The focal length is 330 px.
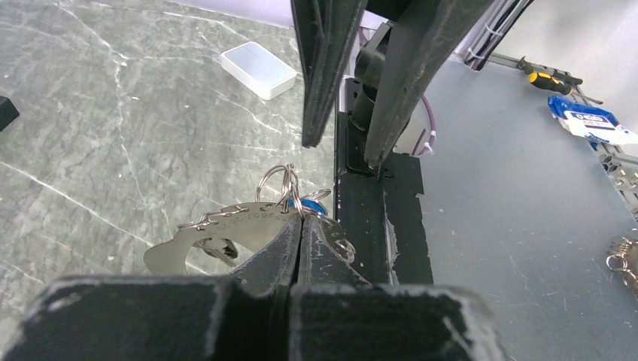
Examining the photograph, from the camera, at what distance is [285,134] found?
46.0cm

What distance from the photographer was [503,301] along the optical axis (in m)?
0.383

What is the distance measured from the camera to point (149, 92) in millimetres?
448

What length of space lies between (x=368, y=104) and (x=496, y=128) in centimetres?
28.9

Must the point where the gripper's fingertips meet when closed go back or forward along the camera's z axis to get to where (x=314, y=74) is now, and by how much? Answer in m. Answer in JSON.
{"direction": "back", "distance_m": 0.018}

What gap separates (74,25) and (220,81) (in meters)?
0.243

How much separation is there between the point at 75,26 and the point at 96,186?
0.308 m

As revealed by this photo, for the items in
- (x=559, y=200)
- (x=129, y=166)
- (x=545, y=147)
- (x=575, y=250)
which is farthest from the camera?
(x=545, y=147)

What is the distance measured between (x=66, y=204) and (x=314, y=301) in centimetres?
40.1

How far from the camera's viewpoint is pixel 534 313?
38.3cm

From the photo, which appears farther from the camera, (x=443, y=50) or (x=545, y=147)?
(x=545, y=147)

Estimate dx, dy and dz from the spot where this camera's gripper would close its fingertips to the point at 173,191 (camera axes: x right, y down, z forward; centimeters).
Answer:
(-16.0, -0.7, 22.2)

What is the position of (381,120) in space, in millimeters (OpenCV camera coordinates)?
(25, -25, 131)

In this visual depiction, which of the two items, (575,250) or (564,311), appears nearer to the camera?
(564,311)

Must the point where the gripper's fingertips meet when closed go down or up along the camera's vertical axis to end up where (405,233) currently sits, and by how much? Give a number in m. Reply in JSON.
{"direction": "down", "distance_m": 0.046}

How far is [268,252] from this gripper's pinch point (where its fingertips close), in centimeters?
5.3

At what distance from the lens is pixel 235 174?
1.320 feet

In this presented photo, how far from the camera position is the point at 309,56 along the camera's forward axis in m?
0.138

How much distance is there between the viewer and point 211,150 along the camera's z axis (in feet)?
1.362

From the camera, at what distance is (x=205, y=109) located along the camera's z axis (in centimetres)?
45.3

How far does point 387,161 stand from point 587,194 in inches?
14.12

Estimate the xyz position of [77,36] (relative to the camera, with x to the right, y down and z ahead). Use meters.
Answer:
(-0.360, -0.219, 0.481)

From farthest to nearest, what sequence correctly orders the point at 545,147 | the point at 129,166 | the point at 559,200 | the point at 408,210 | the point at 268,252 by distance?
1. the point at 545,147
2. the point at 559,200
3. the point at 408,210
4. the point at 129,166
5. the point at 268,252

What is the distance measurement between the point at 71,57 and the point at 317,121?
0.504 m

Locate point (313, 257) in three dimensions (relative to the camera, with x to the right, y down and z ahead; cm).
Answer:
(-0.1, 2.1, 9.3)

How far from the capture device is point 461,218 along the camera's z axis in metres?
0.440

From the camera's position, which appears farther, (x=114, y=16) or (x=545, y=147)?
(x=545, y=147)
